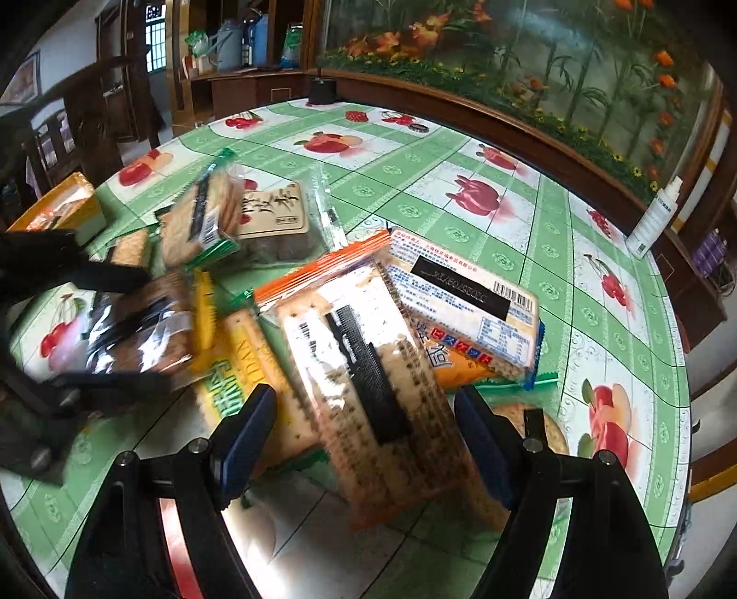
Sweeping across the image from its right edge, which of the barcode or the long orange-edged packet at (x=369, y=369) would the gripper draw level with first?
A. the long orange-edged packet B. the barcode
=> B. the barcode
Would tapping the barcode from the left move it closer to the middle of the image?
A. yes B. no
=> B. no
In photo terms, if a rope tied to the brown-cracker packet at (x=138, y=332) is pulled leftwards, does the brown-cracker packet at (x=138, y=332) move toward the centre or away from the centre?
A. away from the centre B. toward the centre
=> A. away from the centre
